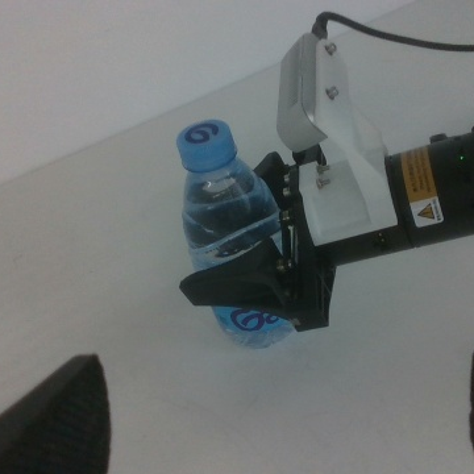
Operator: In which direction and by how much should the end effector translate sideways to align with the bottle in centimetres? Round it.
Robot: 3 cm left.
Operator: How far ahead of the fingertips is the bottle, measured along the gripper's pointing direction in centimetres? Round it.
Robot: 22 cm.
